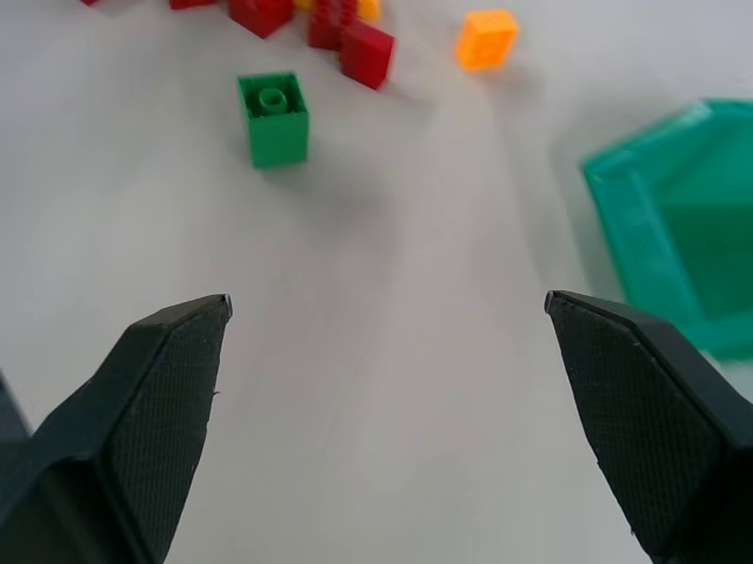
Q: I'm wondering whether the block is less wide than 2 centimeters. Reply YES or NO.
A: NO
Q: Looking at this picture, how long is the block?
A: 5 centimeters
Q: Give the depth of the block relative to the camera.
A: 23 centimeters
